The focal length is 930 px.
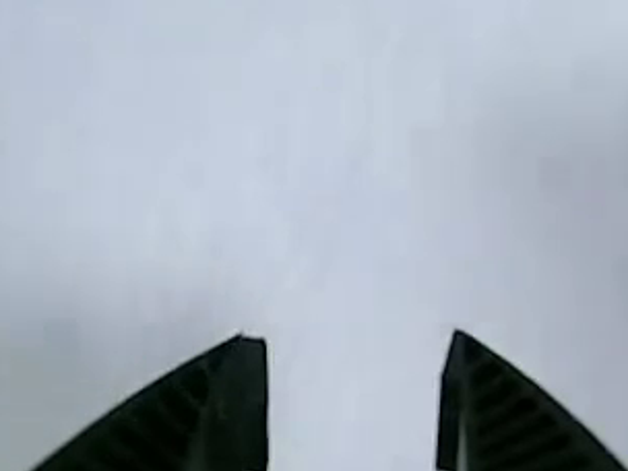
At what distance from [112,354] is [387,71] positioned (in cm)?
9.9

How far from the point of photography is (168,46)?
0.793ft

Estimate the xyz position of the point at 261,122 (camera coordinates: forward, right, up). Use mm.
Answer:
(229, -13, 28)

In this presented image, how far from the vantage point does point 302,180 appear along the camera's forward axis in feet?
0.725

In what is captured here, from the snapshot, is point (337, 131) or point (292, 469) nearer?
point (292, 469)

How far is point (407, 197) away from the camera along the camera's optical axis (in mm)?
219

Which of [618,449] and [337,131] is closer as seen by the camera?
[618,449]

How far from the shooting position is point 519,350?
200 millimetres

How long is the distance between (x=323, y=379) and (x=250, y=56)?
0.294 ft

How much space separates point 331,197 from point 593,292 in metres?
0.063

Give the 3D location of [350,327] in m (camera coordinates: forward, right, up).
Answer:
(0.202, 0.008, -0.020)

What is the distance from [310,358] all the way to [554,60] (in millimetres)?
103

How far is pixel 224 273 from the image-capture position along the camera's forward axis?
208 millimetres

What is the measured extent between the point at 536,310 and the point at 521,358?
1.2 centimetres

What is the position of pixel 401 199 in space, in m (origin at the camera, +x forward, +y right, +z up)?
(0.218, 0.021, 0.008)

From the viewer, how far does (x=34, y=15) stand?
248 mm

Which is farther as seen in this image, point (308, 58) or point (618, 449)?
point (308, 58)

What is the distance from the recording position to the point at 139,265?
0.210m

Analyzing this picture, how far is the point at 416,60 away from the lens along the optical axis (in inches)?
9.43

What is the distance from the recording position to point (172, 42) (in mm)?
242

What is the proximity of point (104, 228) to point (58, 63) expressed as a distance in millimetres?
53
